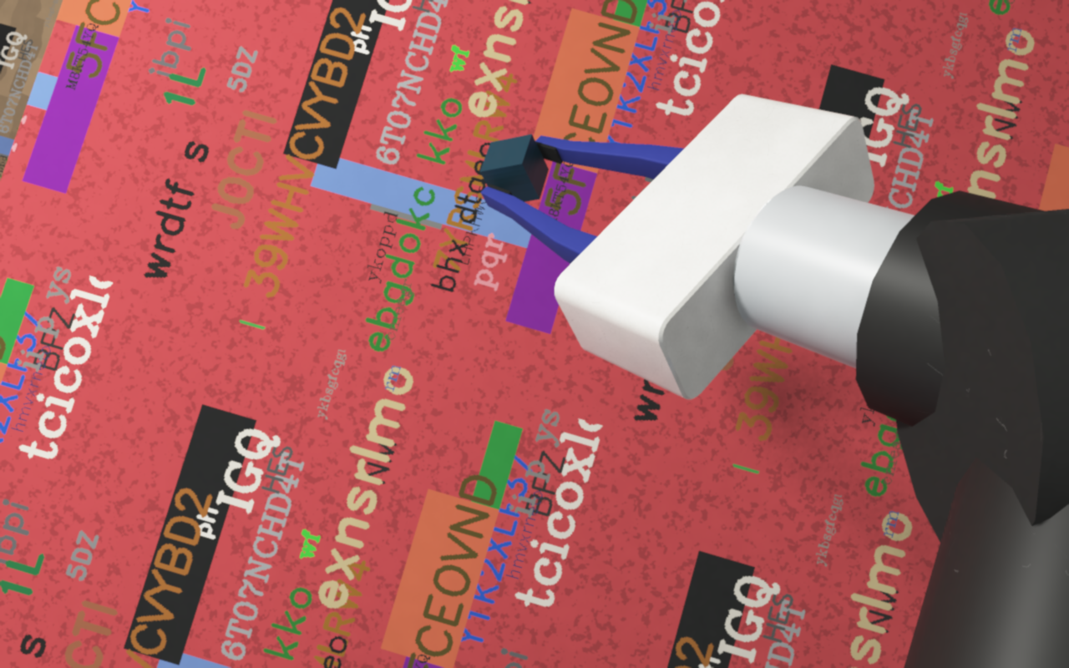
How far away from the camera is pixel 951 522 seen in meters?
0.29

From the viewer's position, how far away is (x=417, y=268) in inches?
25.74

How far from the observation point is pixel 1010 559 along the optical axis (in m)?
0.26

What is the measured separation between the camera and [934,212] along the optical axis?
0.32 metres

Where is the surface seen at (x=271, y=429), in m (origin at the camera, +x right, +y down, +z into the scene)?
(-0.164, 0.060, 0.644)

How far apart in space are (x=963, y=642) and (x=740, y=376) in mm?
395

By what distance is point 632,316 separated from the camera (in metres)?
0.37

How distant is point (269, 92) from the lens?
66.5 centimetres

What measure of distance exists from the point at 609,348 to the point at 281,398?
1.022ft

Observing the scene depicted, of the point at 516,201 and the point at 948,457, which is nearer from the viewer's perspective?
the point at 948,457

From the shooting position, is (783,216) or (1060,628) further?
(783,216)

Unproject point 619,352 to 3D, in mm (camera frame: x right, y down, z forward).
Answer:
(32, 7, 395)

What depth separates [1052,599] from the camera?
0.25 metres

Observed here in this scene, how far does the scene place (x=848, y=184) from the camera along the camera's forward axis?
16.04 inches

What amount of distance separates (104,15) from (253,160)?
0.454 ft

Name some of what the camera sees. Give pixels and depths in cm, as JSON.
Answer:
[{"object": "cube", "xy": [516, 167], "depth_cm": 48.2}]

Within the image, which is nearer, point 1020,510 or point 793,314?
point 1020,510

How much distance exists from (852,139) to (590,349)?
130mm
